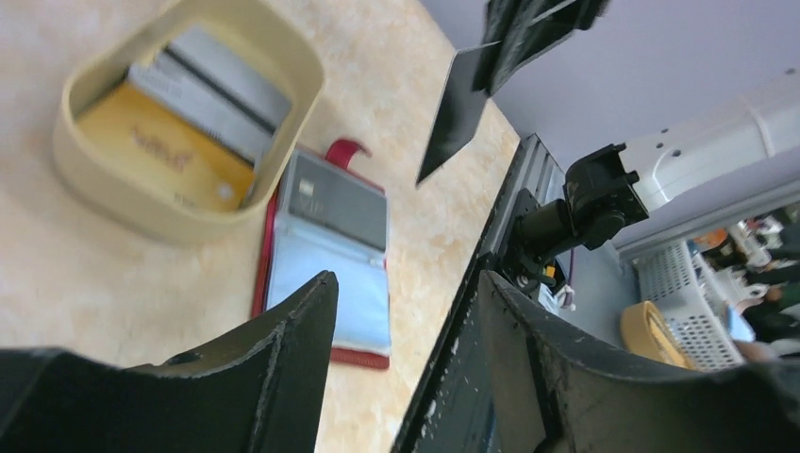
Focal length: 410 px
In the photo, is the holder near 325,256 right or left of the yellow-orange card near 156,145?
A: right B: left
A
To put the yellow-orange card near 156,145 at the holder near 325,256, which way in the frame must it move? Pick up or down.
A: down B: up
A
